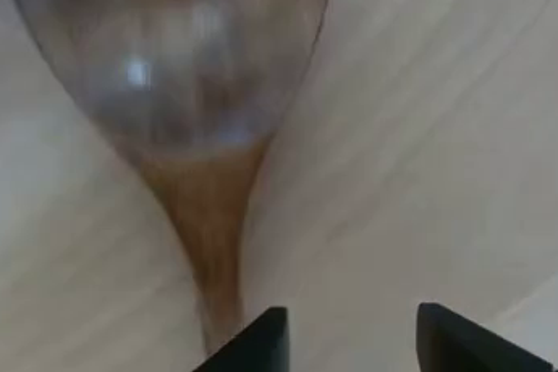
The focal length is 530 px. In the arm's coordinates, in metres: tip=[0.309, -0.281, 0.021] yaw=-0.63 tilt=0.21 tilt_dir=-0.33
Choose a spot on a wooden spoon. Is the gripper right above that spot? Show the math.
Wooden spoon: pixel (172, 18)
Going straight down, the gripper lands at: (328, 291)
Error right in the image ≈ -0.032 m
Error up in the image ≈ 0.059 m
Image right, in the arm's axes = (cos(yaw), sin(yaw)) = (cos(-0.63), sin(-0.63)) = (0.808, -0.589)
Image up, in the arm's axes = (-sin(yaw), cos(yaw)) = (0.589, 0.808)
Move = error right * image right + error up * image up = -0.032 * (0.808, -0.589) + 0.059 * (0.589, 0.808) = (0.009, 0.067) m
Goal = tip + move = (0.309, -0.281) + (0.009, 0.067) = (0.318, -0.214) m
Distance to move = sqrt(0.009^2 + 0.067^2) = 0.068 m
Lined up (within 0.02 m)? 0.068 >= 0.02, so no
